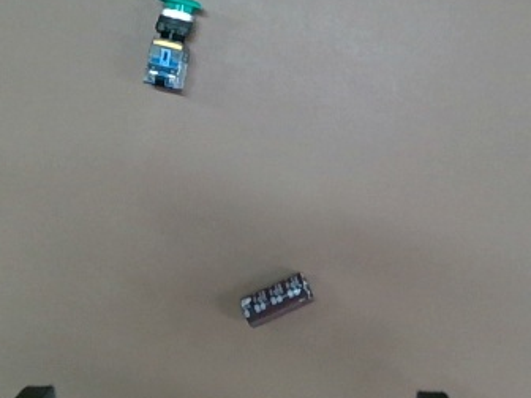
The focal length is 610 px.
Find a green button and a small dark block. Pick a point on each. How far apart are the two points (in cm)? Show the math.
Green button: pixel (168, 41), depth ≈ 51.4 cm
Small dark block: pixel (278, 299), depth ≈ 55.6 cm
Gap across the image ≈ 24.3 cm
Depth gap = 55.6 - 51.4 = 4.2 cm
Straight-line distance = sqrt(gap across the image^2 + depth gap^2) = sqrt(24.3^2 + 4.2^2) = 24.7 cm
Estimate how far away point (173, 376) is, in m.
0.593
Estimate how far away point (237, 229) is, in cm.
57.1
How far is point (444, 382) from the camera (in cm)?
58.6
